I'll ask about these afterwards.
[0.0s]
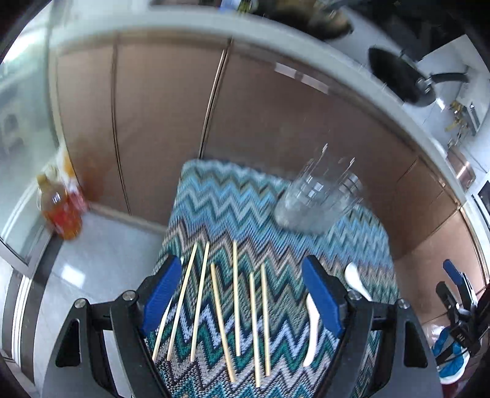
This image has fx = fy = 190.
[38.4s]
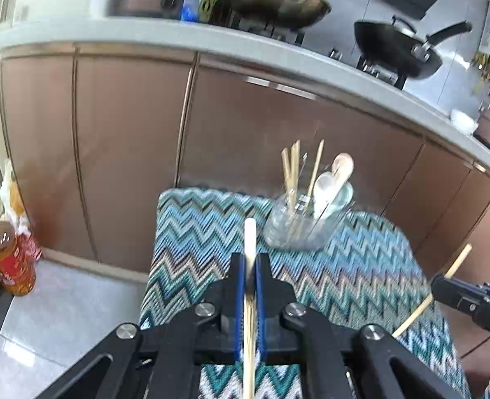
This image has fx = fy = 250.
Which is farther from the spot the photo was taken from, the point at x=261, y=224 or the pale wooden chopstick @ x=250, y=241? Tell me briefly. Probably the point at x=261, y=224.
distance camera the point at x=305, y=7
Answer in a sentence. That's 19.1 inches.
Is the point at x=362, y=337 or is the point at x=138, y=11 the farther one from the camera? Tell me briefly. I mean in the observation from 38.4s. Farther: the point at x=138, y=11
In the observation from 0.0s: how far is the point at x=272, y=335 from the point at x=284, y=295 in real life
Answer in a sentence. It's about 2.9 inches.
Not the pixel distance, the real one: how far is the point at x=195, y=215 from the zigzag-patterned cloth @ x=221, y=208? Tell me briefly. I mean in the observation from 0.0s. Looks like 2.2 inches.
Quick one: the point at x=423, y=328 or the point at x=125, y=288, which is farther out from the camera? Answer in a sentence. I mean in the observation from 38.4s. It would be the point at x=125, y=288.
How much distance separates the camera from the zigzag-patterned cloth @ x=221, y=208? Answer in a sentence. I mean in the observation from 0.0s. The camera is 14.2 inches from the zigzag-patterned cloth @ x=221, y=208.
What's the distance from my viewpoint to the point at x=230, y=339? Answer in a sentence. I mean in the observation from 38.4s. The depth is 2.8 inches.
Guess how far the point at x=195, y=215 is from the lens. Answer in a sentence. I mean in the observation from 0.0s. That's 12.8 inches.
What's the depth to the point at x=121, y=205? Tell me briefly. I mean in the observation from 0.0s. Estimated at 24.9 inches.
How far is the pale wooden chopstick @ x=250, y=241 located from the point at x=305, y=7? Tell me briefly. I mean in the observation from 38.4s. Just about 25.0 inches.
